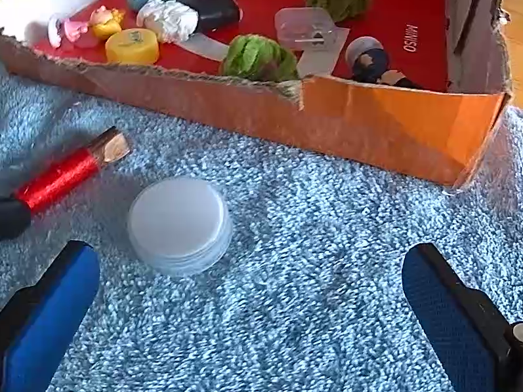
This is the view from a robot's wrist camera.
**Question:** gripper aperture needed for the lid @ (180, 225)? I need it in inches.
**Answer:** 1.4 inches

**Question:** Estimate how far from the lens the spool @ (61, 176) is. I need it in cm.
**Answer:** 15.4 centimeters

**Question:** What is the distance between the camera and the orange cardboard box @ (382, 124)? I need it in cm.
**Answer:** 13.0 centimeters

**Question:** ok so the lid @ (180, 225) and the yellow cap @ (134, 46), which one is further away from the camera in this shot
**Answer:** the yellow cap

